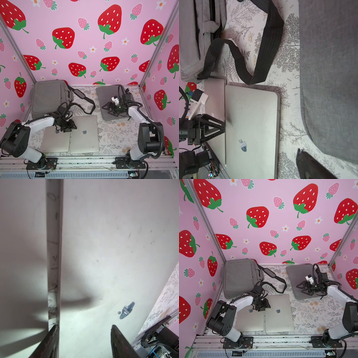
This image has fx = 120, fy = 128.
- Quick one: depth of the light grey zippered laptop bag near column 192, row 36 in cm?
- roughly 39 centimeters
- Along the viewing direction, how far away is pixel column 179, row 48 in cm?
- roughly 50 centimeters
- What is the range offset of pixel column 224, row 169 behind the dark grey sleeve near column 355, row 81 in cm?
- roughly 29 centimeters
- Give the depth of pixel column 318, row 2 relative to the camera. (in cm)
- roughly 16 centimeters
